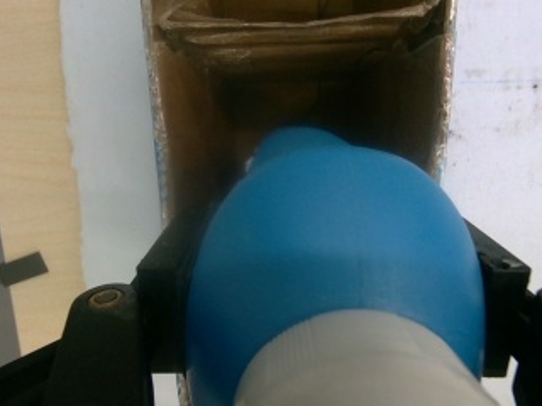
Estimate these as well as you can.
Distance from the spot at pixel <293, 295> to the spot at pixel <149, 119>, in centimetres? 26.9 centimetres
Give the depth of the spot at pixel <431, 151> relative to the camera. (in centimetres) 13.2 centimetres
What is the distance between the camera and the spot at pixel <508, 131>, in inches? 11.5 inches
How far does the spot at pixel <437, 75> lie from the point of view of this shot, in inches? 5.0 inches
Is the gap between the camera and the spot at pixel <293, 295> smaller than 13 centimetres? Yep
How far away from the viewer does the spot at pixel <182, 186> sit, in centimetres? 14.8 centimetres
